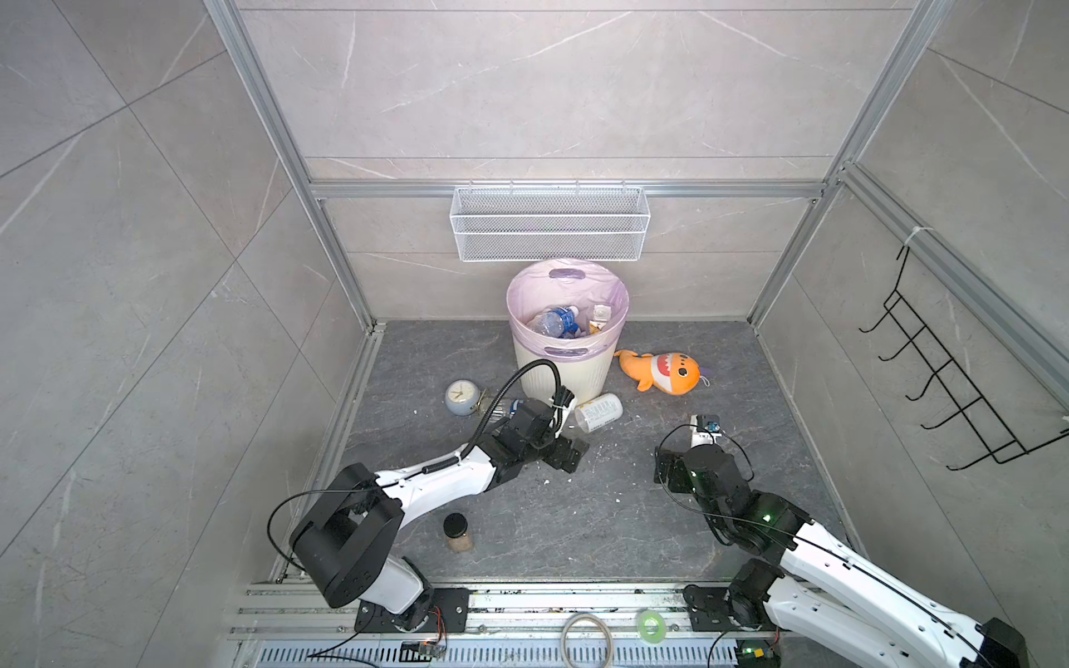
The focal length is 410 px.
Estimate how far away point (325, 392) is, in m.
1.056
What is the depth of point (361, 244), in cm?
106.6
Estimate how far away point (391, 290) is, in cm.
117.2
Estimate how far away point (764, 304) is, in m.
1.197
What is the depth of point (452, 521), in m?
0.758
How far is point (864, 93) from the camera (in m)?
0.802
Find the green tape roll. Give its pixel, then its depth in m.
(657, 637), 0.726 m
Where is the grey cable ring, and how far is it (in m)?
(563, 641), 0.711 m
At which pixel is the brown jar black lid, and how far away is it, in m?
(459, 538), 0.751 m
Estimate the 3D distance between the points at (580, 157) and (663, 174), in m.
0.194
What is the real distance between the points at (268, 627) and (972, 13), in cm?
157.9
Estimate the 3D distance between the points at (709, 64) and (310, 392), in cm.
110.4
